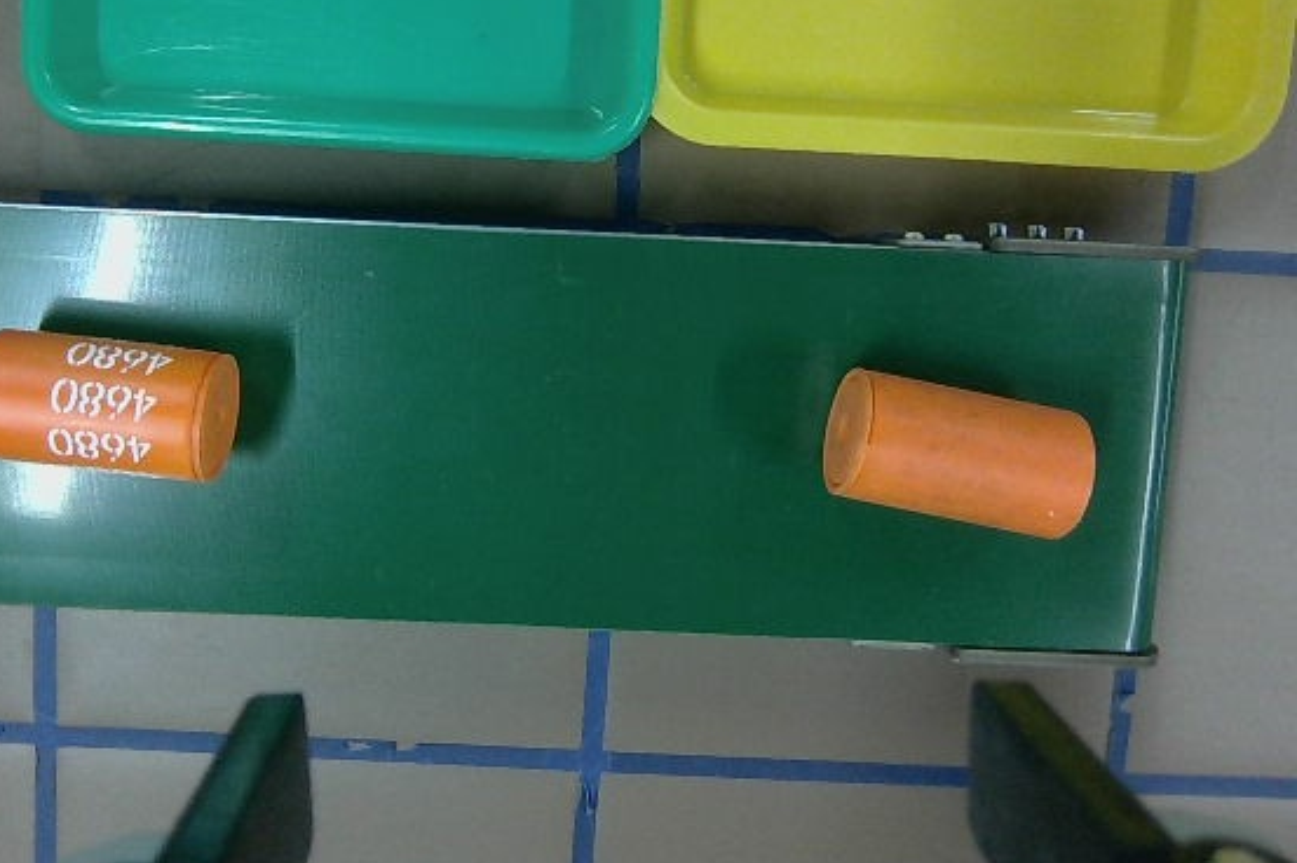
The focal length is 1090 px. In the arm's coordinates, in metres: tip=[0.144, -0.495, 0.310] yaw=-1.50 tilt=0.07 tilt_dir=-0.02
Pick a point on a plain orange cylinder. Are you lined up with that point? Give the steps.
Plain orange cylinder: pixel (908, 446)
Spot straight below the gripper: (582, 445)
Error right in the image ≈ 0.113 m
Error up in the image ≈ 0.000 m
Image right, in the arm's axes = (cos(yaw), sin(yaw)) = (cos(-1.50), sin(-1.50)) = (0.071, -0.997)
Image up, in the arm's axes = (-sin(yaw), cos(yaw)) = (0.997, 0.071)
Move = error right × image right + error up × image up = 0.113 × (0.071, -0.997) + 0.000 × (0.997, 0.071) = (0.008, -0.113) m
New position = tip + move = (0.144, -0.495) + (0.008, -0.113) = (0.152, -0.608) m
Length of the move = √(0.008² + (-0.113)²) = 0.113 m
Lined up (within 0.02 m)? 0.113 ≥ 0.02, so no
